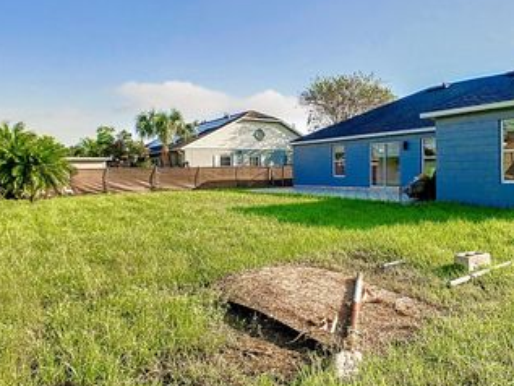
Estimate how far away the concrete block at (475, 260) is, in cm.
439.8
